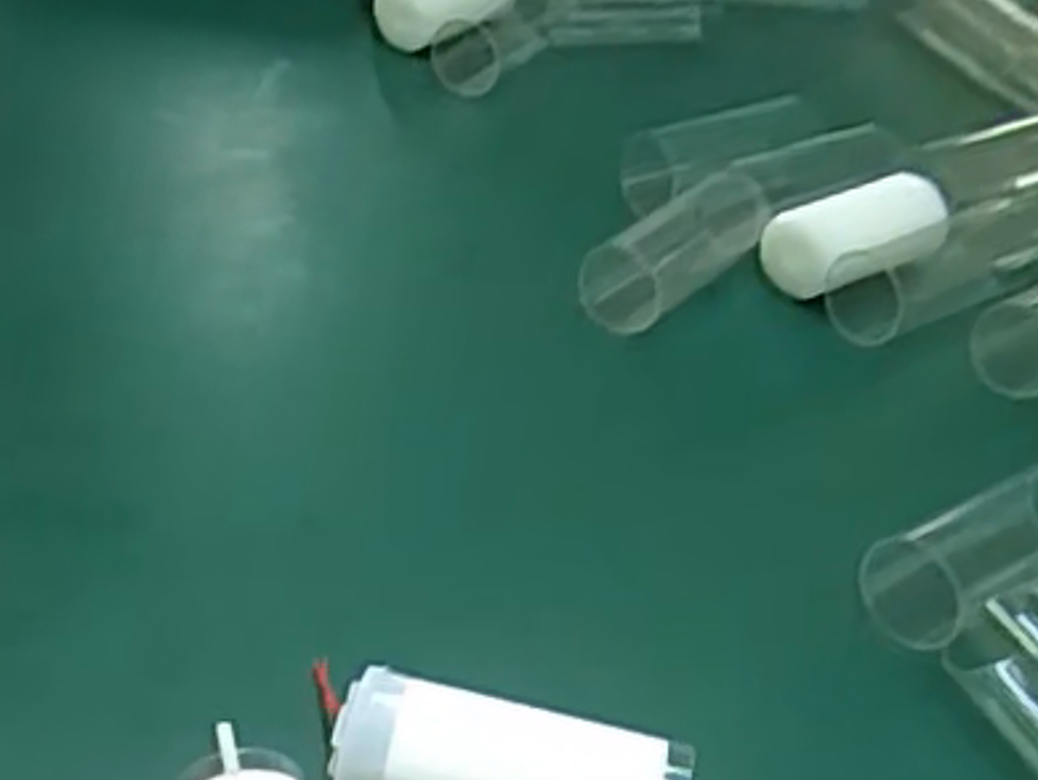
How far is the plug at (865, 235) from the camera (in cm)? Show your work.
Endpoints: (761, 268), (947, 203)
True size ≈ 4.6 cm
Size in the image = √((947 - 761)² + (268 - 203)²) = 197 px
Focal length ≈ 1500 px
Depth = focal length · true size / size in the image = 1500 · 4.6 / 197 = 35.0 cm
